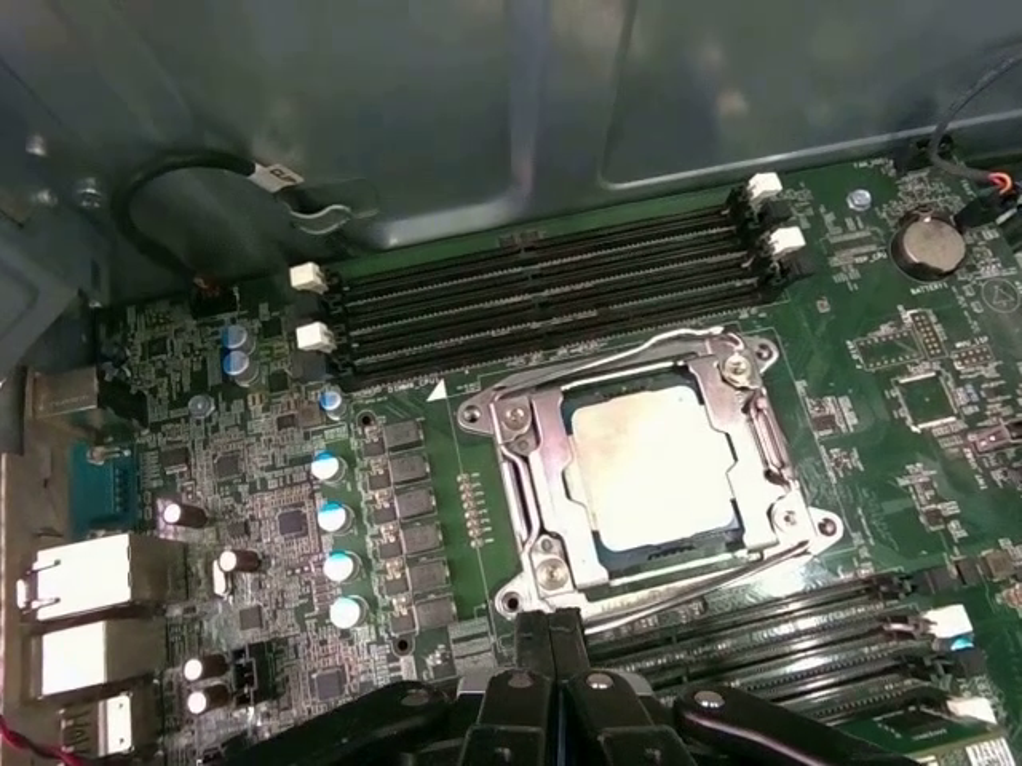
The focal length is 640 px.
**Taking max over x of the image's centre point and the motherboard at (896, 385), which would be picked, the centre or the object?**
the object

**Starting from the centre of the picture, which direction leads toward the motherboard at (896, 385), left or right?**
right

